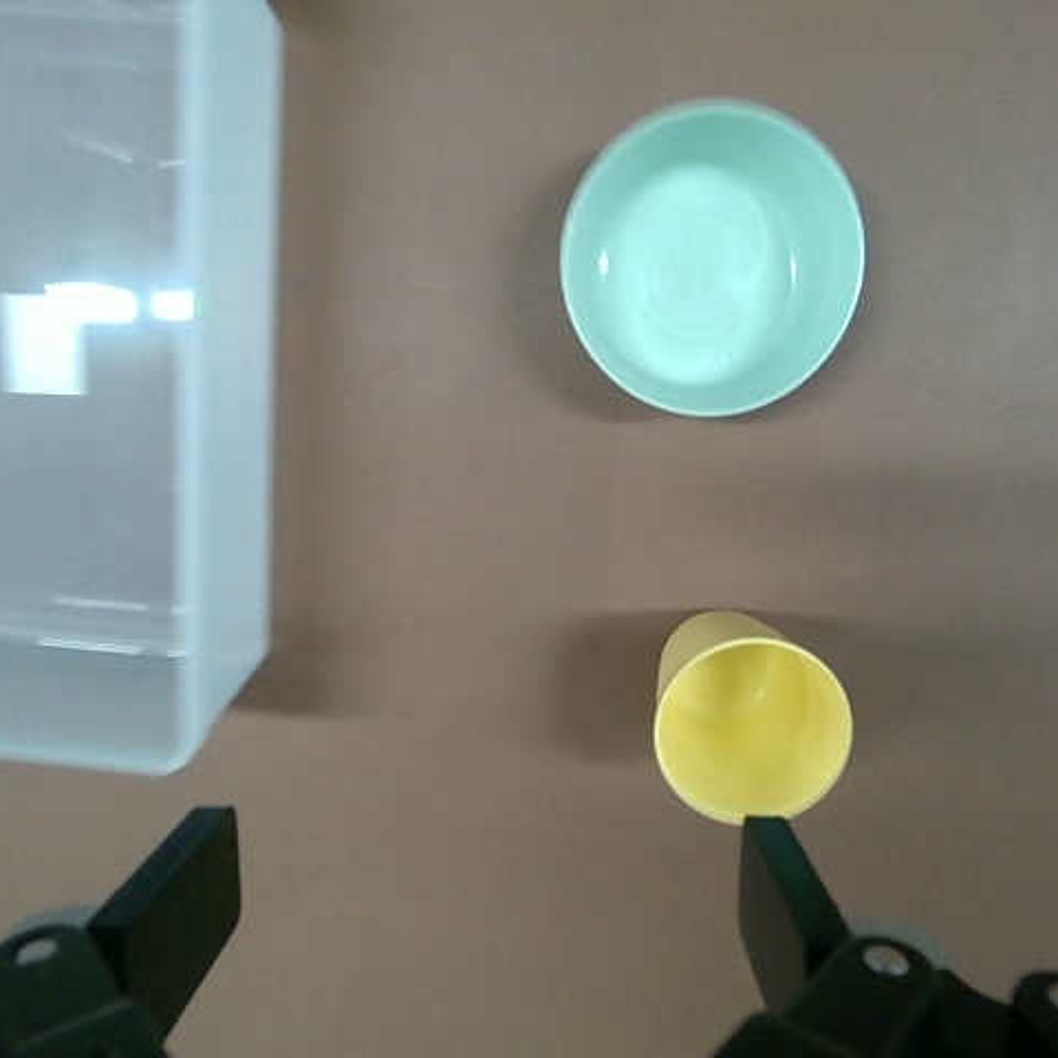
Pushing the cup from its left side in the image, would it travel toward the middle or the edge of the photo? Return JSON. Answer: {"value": "the edge"}
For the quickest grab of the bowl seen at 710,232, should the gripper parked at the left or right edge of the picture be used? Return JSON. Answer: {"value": "right"}
